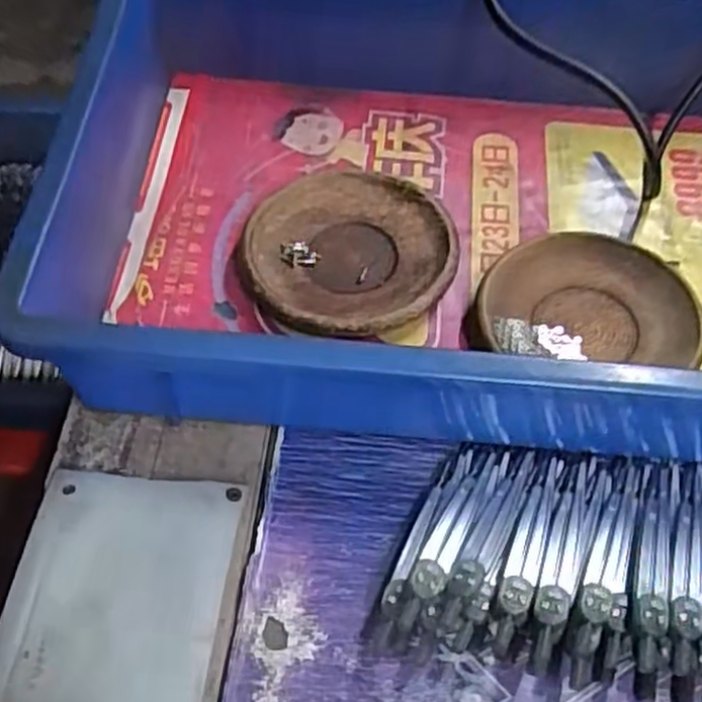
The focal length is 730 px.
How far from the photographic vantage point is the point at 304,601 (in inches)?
12.47

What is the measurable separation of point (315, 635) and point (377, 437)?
10.6 cm

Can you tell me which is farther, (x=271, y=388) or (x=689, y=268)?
(x=689, y=268)

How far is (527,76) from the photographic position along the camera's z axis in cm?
50.8

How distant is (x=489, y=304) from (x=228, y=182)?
0.174 meters

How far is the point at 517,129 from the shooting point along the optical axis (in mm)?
508

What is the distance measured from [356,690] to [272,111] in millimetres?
360

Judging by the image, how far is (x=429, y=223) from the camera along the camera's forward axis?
43.8cm

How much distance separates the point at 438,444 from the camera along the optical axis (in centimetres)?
36.8

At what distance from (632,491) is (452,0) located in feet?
0.980

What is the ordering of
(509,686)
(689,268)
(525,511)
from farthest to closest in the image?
(689,268), (525,511), (509,686)

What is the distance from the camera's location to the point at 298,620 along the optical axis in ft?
1.019

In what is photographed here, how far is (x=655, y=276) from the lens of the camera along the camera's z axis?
0.420m

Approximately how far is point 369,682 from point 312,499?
0.305 ft

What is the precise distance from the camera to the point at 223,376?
12.55 inches

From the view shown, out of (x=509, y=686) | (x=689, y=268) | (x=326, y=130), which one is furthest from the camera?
(x=326, y=130)

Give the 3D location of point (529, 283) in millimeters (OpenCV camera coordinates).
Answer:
(96, -31, 418)

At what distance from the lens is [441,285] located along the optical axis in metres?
0.404

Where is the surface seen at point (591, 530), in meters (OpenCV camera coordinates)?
(0.111, 0.084, 0.329)

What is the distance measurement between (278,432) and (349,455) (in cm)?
3.7

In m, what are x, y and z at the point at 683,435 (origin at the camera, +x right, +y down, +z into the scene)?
(0.161, 0.044, 0.359)

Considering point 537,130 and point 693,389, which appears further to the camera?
point 537,130

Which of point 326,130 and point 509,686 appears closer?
point 509,686
